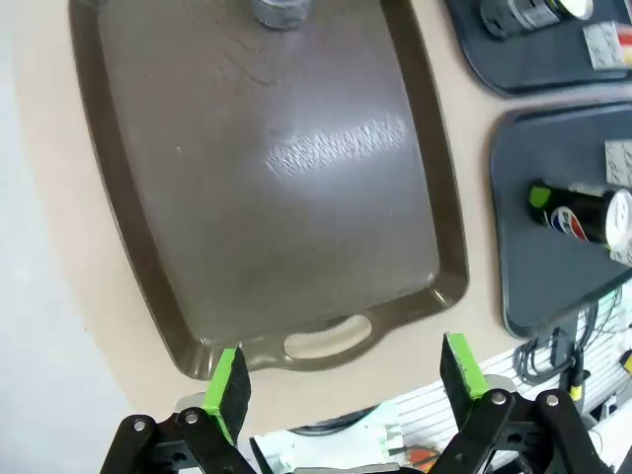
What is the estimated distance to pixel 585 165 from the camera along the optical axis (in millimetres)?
340

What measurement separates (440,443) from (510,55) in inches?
27.33

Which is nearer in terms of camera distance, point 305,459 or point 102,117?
point 102,117

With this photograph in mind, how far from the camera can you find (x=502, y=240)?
0.343m

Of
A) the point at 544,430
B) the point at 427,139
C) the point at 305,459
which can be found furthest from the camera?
the point at 305,459

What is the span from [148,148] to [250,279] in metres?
0.147

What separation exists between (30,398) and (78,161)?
318mm

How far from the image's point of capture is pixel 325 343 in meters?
0.333

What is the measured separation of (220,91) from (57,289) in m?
0.250

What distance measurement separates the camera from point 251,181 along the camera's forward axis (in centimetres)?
29.0

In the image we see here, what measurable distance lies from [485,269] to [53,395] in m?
0.528

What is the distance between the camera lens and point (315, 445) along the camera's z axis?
0.514m

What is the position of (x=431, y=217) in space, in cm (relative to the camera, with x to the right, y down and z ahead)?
(10.2, -3.6, 32.6)

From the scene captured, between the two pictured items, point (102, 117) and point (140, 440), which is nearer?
point (140, 440)

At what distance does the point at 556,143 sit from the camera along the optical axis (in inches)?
12.83

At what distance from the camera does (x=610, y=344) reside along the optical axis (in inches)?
26.18

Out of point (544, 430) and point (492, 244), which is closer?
point (544, 430)

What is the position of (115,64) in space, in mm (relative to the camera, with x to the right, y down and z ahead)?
(-179, -164, 239)

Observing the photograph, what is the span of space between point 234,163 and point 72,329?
244 millimetres

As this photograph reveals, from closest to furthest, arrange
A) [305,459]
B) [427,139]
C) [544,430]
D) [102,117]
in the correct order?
[544,430]
[102,117]
[427,139]
[305,459]

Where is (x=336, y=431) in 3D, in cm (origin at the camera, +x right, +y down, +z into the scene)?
(2.1, 27.5, 51.3)

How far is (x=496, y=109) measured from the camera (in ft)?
1.008

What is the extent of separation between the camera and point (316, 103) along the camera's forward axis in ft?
0.916
